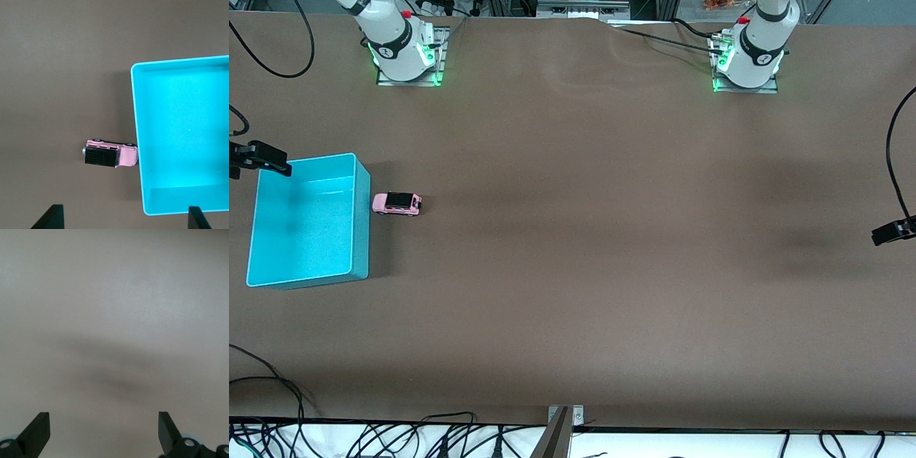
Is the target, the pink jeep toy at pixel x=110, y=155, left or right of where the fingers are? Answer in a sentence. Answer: The answer is left.
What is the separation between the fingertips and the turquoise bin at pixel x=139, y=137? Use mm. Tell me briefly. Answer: 281 mm from the fingertips.
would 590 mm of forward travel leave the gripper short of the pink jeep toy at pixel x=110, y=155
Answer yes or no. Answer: No
